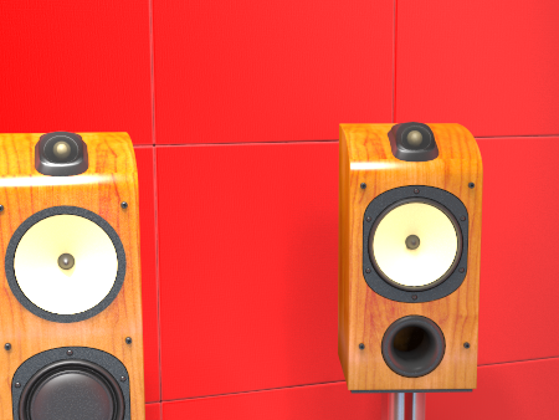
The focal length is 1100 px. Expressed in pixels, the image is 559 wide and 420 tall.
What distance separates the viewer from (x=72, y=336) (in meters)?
1.53

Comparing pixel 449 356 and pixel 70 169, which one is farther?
pixel 449 356

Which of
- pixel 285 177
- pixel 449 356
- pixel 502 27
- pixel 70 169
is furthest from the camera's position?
pixel 502 27

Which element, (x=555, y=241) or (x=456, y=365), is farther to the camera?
(x=555, y=241)

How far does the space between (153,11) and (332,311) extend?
2.27ft

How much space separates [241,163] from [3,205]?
0.73m

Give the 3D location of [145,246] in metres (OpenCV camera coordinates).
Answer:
(-0.25, 0.07, 2.10)

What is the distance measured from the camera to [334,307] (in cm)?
226

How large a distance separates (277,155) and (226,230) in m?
0.18

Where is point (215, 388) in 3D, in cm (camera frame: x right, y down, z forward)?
(-13, 36, 218)

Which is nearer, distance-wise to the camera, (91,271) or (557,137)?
(91,271)

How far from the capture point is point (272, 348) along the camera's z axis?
2218mm

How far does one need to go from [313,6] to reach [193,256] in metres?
0.54

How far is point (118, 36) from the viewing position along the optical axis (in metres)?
2.04

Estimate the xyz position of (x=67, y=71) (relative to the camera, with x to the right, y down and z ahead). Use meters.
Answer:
(-0.38, -0.25, 2.01)

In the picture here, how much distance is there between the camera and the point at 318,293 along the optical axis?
2242mm

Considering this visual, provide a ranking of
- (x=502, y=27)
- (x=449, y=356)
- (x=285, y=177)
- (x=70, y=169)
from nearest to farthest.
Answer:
(x=70, y=169) → (x=449, y=356) → (x=285, y=177) → (x=502, y=27)

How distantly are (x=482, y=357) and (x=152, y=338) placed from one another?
752mm

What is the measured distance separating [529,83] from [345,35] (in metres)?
0.44

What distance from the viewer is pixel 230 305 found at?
218 centimetres

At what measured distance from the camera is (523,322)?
243 cm

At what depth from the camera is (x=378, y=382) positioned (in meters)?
1.71

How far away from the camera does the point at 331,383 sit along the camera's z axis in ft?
7.47
